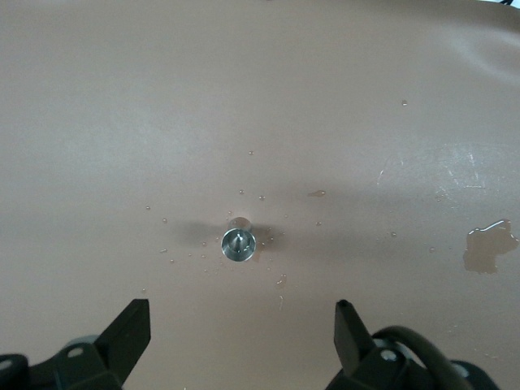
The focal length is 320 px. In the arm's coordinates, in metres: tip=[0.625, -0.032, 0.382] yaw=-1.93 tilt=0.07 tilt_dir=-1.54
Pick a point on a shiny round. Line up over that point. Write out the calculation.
Shiny round: pixel (242, 245)
Going straight down, the gripper lands at: (243, 229)
Gap right in the picture ≈ -0.001 m
Gap up in the picture ≈ -0.023 m
Picture right, in the arm's axes = (cos(yaw), sin(yaw)) = (cos(-1.93), sin(-1.93)) = (-0.352, -0.936)
Picture up, in the arm's axes = (-sin(yaw), cos(yaw)) = (0.936, -0.352)
Move = gap right * picture right + gap up * picture up = -0.001 * (-0.352, -0.936) + (-0.023) * (0.936, -0.352) = (-0.021, 0.009) m
Goal = tip + move = (0.625, -0.032) + (-0.021, 0.009) = (0.604, -0.023) m
Length of the move = sqrt((-0.021)^2 + 0.009^2) = 0.023 m
Lined up to begin with (within 0.02 m)? 0.023 >= 0.02, so no
